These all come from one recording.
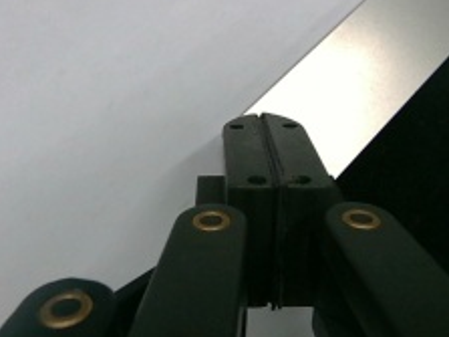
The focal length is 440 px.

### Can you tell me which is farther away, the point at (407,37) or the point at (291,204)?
The point at (407,37).

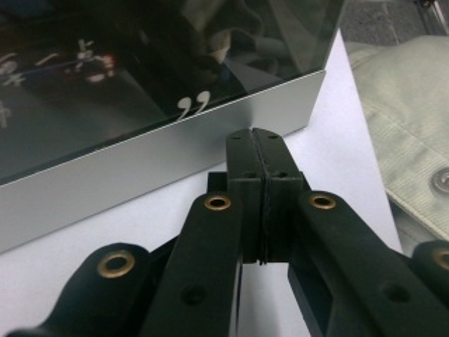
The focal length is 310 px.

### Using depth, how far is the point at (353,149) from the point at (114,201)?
93 millimeters.

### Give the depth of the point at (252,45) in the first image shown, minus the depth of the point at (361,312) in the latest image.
84 millimeters.

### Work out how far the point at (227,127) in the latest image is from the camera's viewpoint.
94 millimeters.

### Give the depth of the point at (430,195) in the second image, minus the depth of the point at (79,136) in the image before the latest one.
42 millimeters.

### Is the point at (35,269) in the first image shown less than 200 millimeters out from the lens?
Yes.

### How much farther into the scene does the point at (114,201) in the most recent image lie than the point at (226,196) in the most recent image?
27 millimeters.

